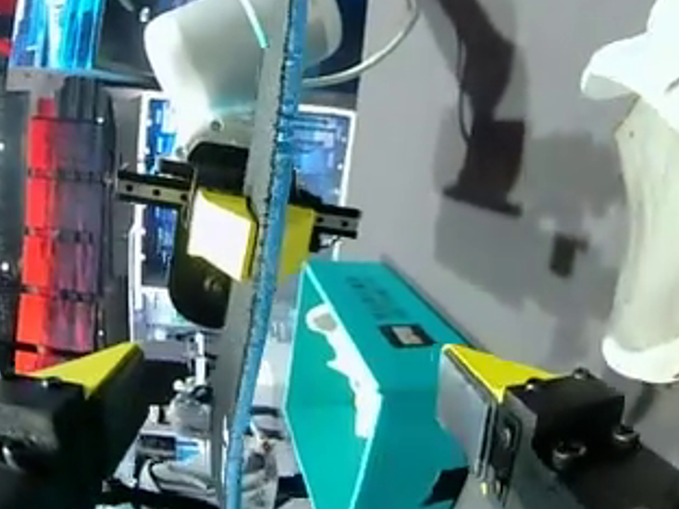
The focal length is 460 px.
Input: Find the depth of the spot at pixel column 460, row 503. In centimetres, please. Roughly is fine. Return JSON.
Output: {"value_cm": 50}
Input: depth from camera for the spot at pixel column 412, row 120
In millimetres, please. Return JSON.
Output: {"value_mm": 693}
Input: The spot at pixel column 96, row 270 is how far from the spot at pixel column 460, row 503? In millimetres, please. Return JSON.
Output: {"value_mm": 5871}
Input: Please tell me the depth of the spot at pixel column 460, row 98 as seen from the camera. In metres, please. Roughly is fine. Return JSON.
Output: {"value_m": 0.55}
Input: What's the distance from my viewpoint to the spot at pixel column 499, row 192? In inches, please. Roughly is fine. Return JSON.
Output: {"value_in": 19}
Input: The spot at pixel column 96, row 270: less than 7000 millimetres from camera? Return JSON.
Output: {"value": true}
